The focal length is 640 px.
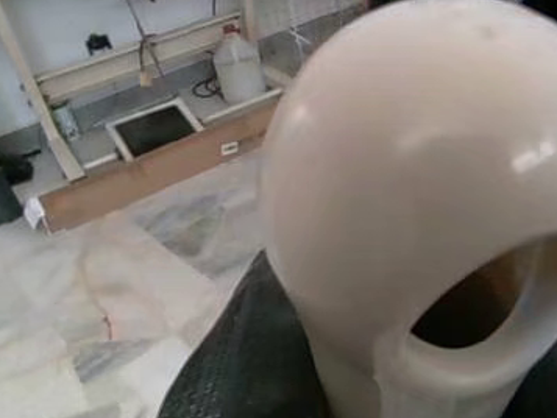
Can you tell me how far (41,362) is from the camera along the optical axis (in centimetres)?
129.3

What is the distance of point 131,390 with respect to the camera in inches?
46.59

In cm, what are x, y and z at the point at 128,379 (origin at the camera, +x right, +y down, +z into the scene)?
(-27.6, 31.8, 120.7)

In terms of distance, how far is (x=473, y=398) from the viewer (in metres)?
0.058

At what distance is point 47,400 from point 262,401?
1.269 meters

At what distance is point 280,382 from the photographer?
0.063 metres

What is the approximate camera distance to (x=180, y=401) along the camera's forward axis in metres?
0.066

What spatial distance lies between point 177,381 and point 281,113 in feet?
0.101

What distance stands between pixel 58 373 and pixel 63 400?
0.071 m

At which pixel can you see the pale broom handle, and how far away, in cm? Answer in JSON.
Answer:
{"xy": [442, 186], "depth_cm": 5.4}

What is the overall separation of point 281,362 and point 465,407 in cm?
1.9

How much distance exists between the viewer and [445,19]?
0.194ft

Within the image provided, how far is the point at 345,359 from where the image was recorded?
0.057m

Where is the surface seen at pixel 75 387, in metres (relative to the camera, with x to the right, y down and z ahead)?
(-0.376, 0.334, 1.222)

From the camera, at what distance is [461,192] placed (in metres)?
0.054
